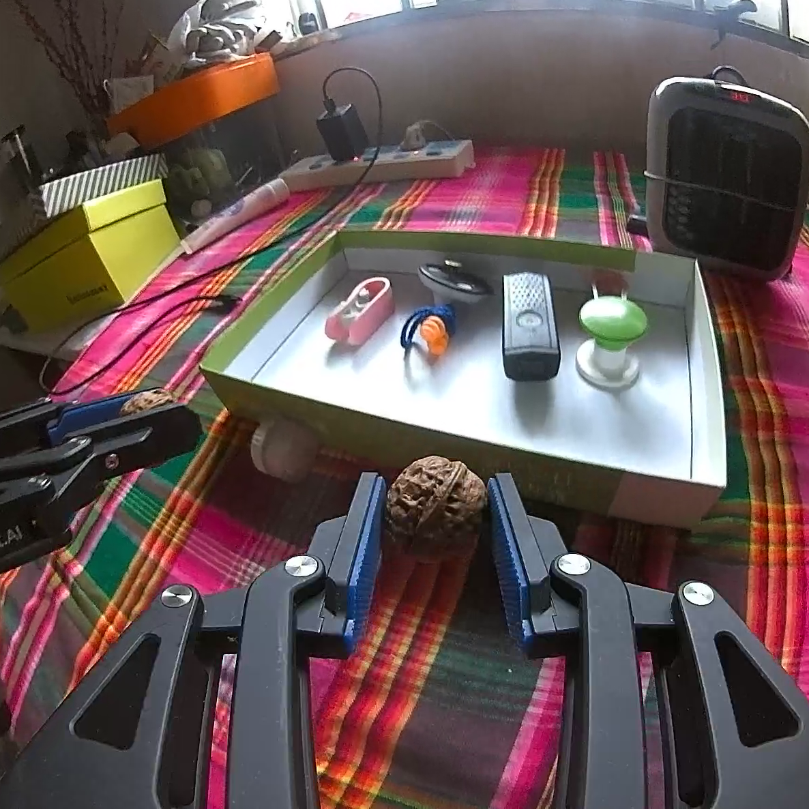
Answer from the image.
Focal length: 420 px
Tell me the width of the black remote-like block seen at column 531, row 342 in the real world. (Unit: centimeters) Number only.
2.6
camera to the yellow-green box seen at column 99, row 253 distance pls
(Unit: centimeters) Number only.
33.4
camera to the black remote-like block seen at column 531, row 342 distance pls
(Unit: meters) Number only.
0.188
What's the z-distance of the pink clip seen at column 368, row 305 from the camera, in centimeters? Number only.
23.8
